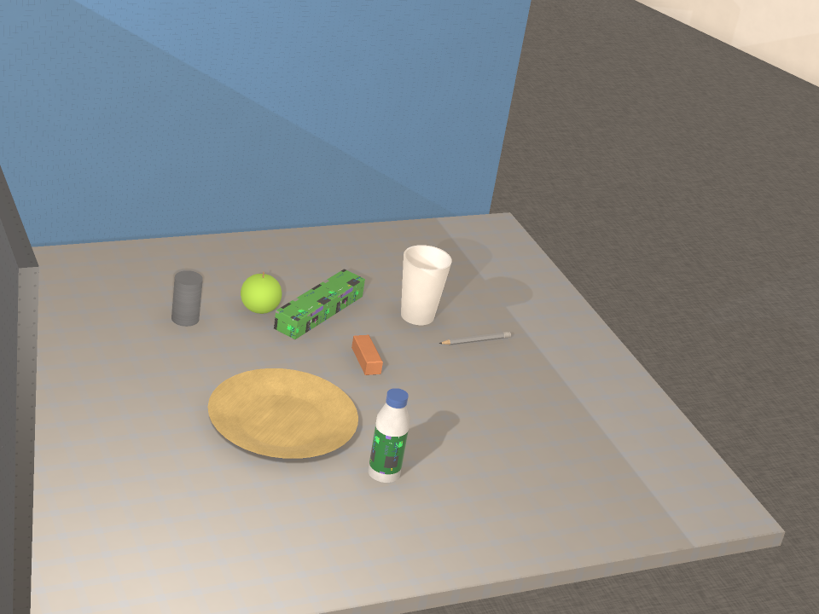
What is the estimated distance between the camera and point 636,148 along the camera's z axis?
4.809 m

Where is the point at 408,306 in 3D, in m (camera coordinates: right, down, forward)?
(-0.002, -0.001, 2.589)

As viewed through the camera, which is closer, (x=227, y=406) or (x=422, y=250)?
(x=227, y=406)

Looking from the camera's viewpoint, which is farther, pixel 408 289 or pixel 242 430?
pixel 408 289

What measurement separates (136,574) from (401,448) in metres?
0.420

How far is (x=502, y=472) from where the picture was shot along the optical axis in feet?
7.541

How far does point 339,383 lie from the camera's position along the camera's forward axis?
2429 millimetres

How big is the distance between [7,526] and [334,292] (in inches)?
36.11

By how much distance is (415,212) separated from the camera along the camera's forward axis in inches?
119.08

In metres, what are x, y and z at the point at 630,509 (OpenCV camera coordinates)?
(0.317, 0.292, 2.269)

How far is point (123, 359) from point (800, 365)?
2.041m

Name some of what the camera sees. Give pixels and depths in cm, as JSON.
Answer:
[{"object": "pencil", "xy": [477, 338], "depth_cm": 258.0}, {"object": "cylinder", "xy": [187, 298], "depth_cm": 247.1}]

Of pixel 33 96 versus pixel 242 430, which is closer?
pixel 242 430

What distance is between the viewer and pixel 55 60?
2573 millimetres

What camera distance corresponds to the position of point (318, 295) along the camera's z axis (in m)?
2.566

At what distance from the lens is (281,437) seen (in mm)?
2287

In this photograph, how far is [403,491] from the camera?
222.8 cm

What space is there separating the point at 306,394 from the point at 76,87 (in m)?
0.678
